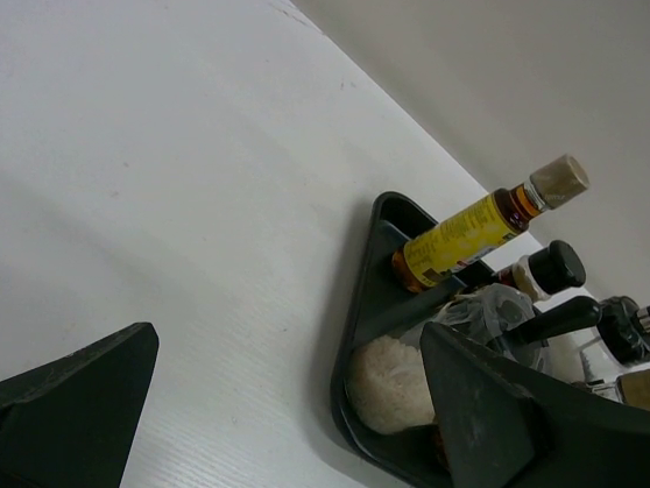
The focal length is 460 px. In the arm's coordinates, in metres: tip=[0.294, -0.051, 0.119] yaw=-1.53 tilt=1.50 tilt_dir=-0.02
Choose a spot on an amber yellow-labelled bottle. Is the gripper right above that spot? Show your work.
Amber yellow-labelled bottle: pixel (500, 217)
Going straight down, the gripper lands at: (159, 416)
Error right in the picture ≈ 0.177 m
Error up in the picture ≈ 0.145 m
Picture right, in the arm's axes = (cos(yaw), sin(yaw)) = (cos(-1.53), sin(-1.53)) = (0.041, -0.999)
Picture up, in the arm's axes = (-sin(yaw), cos(yaw)) = (0.999, 0.041)
Move = error right × picture right + error up × picture up = 0.177 × (0.041, -0.999) + 0.145 × (0.999, 0.041) = (0.152, -0.171) m
Goal = tip + move = (0.294, -0.051) + (0.152, -0.171) = (0.446, -0.222) m
Length of the move = √(0.152² + (-0.171)²) = 0.229 m
Lined up (within 0.02 m)? 0.229 ≥ 0.02, so no
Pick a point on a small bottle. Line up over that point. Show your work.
Small bottle: pixel (544, 273)
Going straight down, the gripper lands at: (159, 416)
Error right in the picture ≈ 0.246 m
Error up in the picture ≈ 0.132 m
Picture right, in the arm's axes = (cos(yaw), sin(yaw)) = (cos(-1.53), sin(-1.53)) = (0.041, -0.999)
Picture up, in the arm's axes = (-sin(yaw), cos(yaw)) = (0.999, 0.041)
Move = error right × picture right + error up × picture up = 0.246 × (0.041, -0.999) + 0.132 × (0.999, 0.041) = (0.142, -0.240) m
Goal = tip + move = (0.294, -0.051) + (0.142, -0.240) = (0.436, -0.291) m
Length of the move = √(0.142² + (-0.240)²) = 0.279 m
Lined up already (within 0.02 m)? 0.279 ≥ 0.02, so no
